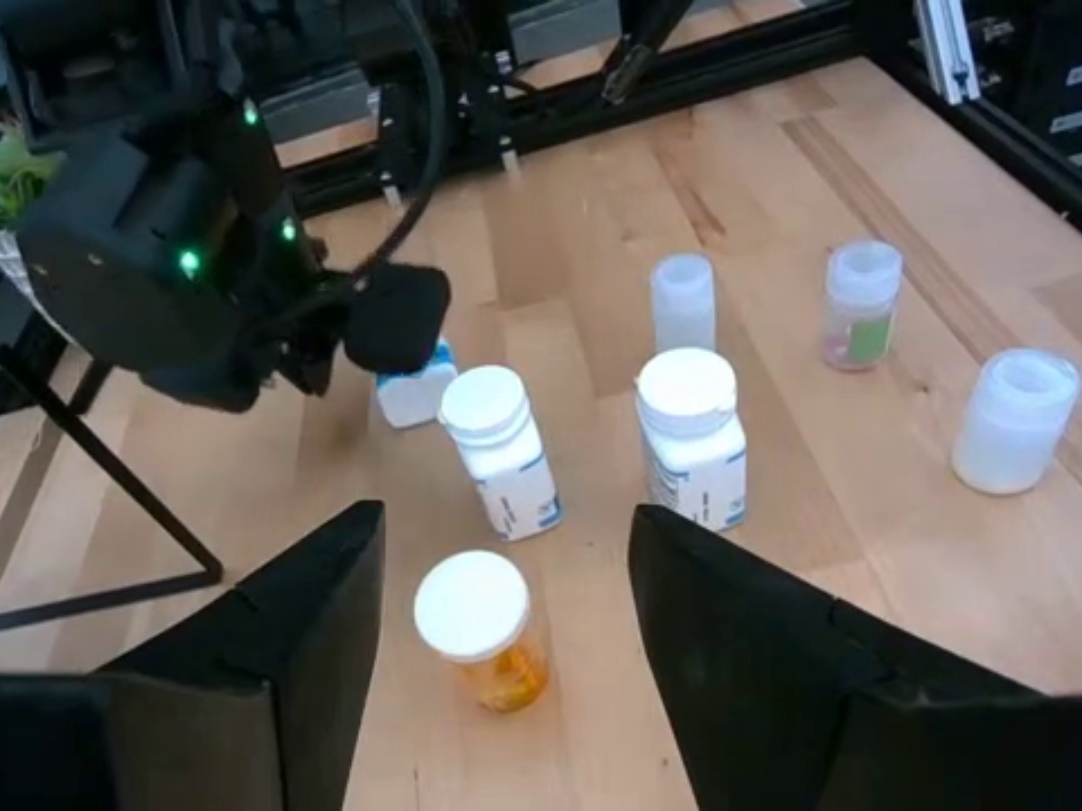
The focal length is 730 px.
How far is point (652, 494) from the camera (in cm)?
36.8
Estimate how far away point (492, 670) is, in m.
0.29
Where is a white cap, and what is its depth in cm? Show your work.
Pixel: (472, 600)
Endpoints: (415, 608), (528, 608)
Apparent span = 528 - 415 = 113 px
Physical span: about 4.5 cm
Depth = focal length * physical span / apparent span = 730 * 4.5 / 113 = 29.1 cm
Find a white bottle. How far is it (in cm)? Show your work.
Pixel: (693, 431)
Endpoints: (645, 446), (741, 434)
Apparent span = sqrt((741 - 645)^2 + (446 - 434)^2) = 97 px
Physical span: about 4.0 cm
Depth = focal length * physical span / apparent span = 730 * 4.0 / 97 = 30.1 cm
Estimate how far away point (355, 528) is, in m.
0.09
